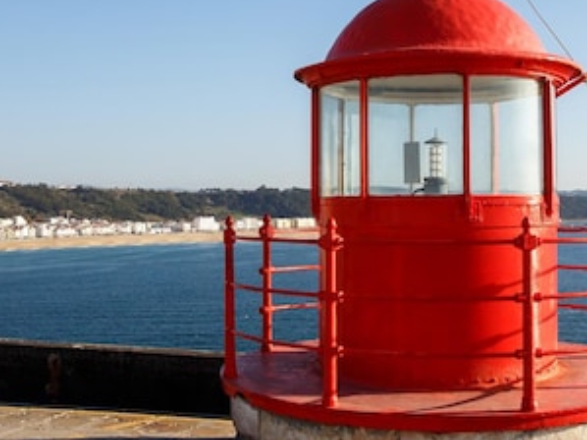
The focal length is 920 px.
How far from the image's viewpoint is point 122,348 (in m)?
9.92

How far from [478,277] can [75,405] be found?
5335 mm

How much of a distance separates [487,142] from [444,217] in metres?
0.63

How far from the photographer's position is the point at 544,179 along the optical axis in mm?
6664

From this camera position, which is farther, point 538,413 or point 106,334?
point 106,334

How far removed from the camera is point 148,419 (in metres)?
9.26

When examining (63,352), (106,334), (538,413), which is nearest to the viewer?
(538,413)

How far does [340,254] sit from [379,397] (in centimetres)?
112

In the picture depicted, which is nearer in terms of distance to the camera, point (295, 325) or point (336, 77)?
point (336, 77)

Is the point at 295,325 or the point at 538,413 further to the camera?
the point at 295,325

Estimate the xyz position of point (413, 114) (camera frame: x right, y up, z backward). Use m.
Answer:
(0.86, 0.75, -6.51)

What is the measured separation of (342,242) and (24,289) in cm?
7758

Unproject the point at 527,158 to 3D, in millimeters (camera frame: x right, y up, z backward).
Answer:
(1681, 444, -6550)

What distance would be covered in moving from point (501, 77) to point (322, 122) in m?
1.37

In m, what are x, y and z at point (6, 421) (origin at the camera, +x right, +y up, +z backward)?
(-2.80, -1.96, -9.25)

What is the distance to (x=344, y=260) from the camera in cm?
672

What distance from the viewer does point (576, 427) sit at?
5.88 meters

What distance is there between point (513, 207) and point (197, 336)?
140 feet

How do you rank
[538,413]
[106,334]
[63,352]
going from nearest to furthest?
[538,413]
[63,352]
[106,334]

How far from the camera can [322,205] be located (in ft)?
22.9

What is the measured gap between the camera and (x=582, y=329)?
49.2m

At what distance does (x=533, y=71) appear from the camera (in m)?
6.42

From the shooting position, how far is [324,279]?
6.24 metres
